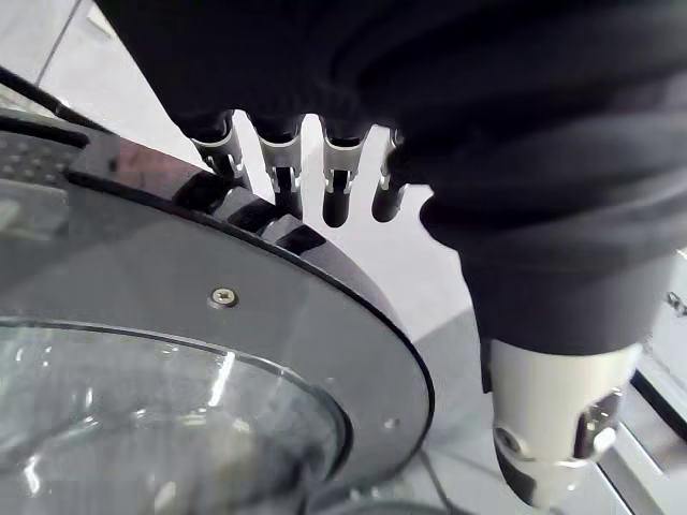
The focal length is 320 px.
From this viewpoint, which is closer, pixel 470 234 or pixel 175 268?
pixel 470 234

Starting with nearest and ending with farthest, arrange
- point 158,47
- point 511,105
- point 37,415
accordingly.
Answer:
point 511,105
point 158,47
point 37,415

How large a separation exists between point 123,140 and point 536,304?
0.400ft

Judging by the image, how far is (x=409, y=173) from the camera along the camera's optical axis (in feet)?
0.220

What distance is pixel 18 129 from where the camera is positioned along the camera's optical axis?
3.32 inches

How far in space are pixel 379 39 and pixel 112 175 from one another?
82mm

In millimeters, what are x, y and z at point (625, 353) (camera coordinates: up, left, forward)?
(-17, -55, 65)

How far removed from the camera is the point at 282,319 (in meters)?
0.131

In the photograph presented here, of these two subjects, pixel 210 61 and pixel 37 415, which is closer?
pixel 210 61

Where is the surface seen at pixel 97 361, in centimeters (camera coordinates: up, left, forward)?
(-2.9, 7.9, 10.0)

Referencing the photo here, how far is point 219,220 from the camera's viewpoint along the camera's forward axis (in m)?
0.103

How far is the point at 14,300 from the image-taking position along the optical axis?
109mm

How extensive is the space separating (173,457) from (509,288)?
146 millimetres

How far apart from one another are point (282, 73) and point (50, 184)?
7.1 centimetres

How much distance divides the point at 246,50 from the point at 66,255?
8.8cm

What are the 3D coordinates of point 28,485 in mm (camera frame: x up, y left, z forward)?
(-77, 115, 112)

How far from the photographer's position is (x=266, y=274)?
4.53 inches

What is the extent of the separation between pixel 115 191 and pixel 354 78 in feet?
0.246

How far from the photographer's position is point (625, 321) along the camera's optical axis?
0.061m

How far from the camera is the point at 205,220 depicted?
10.1 centimetres

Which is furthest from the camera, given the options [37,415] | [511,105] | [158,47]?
[37,415]

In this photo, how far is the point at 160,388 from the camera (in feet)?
0.375
